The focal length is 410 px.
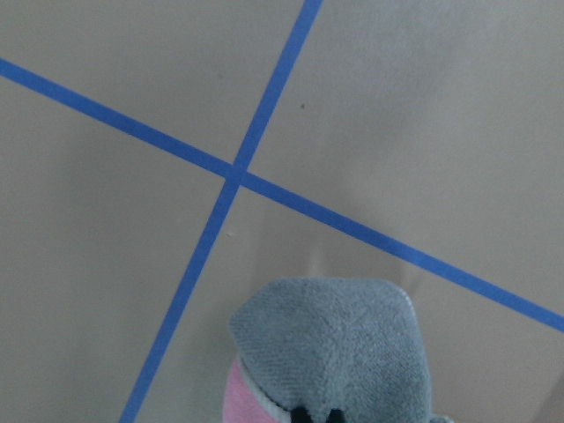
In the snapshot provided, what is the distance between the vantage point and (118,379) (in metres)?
0.29

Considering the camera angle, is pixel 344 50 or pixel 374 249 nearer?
pixel 344 50

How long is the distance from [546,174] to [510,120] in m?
0.04

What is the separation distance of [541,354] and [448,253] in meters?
0.10

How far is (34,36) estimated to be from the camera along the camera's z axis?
0.839ft

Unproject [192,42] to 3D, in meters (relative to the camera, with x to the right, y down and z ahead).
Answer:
(-0.057, -0.105, 0.256)

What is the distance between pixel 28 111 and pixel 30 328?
149 mm

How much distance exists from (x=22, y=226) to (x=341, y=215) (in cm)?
21.5

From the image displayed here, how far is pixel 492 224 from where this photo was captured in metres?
0.28

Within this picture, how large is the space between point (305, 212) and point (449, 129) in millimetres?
109

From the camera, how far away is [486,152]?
0.27 metres

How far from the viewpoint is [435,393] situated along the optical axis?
295 millimetres

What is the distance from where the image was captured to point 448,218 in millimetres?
275

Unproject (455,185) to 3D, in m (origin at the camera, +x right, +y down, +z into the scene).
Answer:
(0.115, -0.016, 0.272)

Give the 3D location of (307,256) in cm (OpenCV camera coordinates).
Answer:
(1.7, 3.1, 27.9)

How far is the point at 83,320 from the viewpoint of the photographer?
0.934 feet

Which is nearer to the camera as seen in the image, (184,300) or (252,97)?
(252,97)

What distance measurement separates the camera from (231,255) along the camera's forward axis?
0.912 ft

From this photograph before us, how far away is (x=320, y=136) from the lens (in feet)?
0.87

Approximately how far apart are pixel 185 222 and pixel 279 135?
0.09 m

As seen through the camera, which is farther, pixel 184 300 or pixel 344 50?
pixel 184 300
